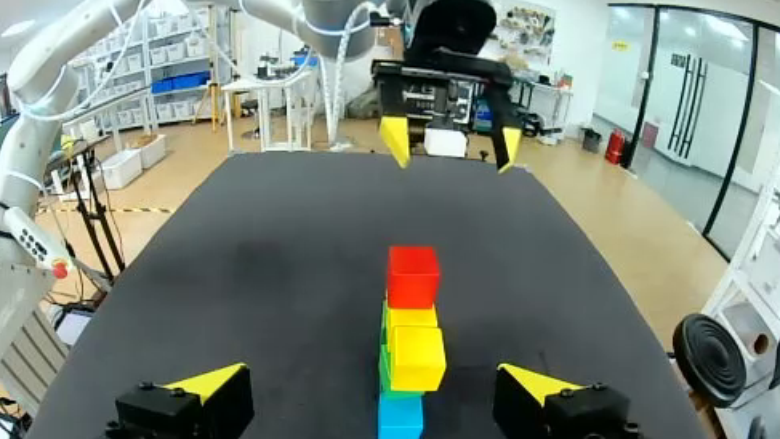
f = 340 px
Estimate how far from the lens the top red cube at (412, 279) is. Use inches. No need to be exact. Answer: 8 in
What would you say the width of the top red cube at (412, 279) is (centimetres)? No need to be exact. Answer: 3 cm
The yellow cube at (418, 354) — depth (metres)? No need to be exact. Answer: 0.19 m
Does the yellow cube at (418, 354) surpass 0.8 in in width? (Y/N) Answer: Y
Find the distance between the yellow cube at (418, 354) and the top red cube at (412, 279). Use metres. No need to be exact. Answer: 0.05 m
